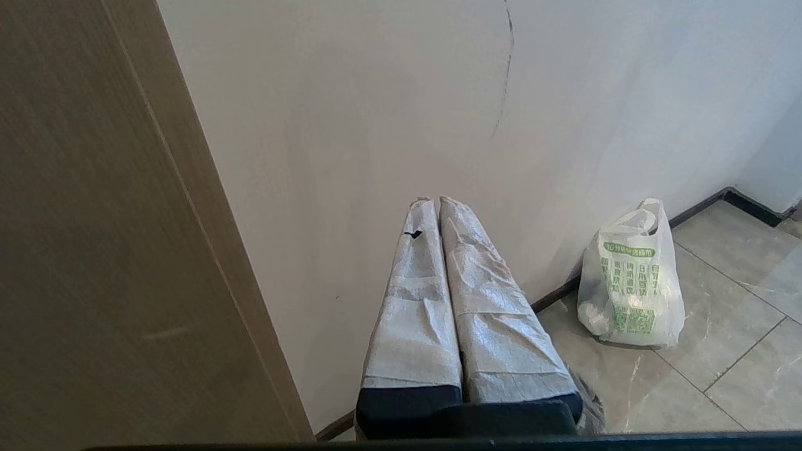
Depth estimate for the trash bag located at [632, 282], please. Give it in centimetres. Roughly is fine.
The depth is 97 centimetres.
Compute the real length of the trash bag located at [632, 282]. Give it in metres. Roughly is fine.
Looks like 0.33 metres.
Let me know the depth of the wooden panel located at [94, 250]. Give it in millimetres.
It's about 179 millimetres away.
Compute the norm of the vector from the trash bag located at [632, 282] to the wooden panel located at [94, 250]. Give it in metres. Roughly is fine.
It's about 1.06 metres.
